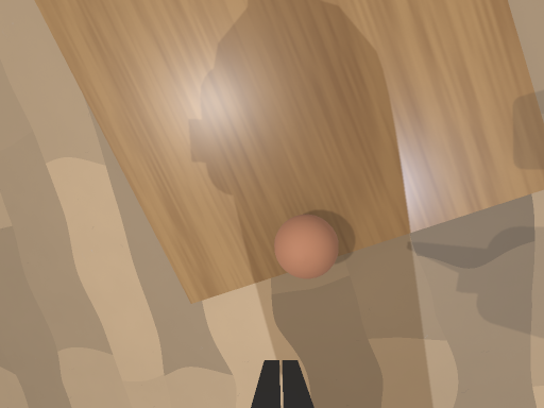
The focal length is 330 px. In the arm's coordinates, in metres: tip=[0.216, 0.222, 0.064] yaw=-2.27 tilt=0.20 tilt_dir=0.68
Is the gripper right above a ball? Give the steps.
Ball: pixel (306, 247)
Where the gripper would land: (310, 242)
Offset right in the picture: about -0.002 m
Offset up in the picture: about -0.002 m
Picture right, in the arm's axes = (cos(yaw), sin(yaw)) = (cos(-2.27), sin(-2.27)) = (-0.644, -0.765)
Picture up, in the arm's axes = (-sin(yaw), cos(yaw)) = (0.765, -0.644)
Move = offset right * picture right + offset up * picture up = -0.002 * (-0.644, -0.765) + (-0.002) * (0.765, -0.644) = (0.000, 0.003) m
Goal = tip + move = (0.216, 0.222) + (0.000, 0.003) = (0.216, 0.225) m
Distance to move = sqrt(0.000^2 + 0.003^2) = 0.003 m
Lined up (within 0.02 m)? 0.003 < 0.02, so yes
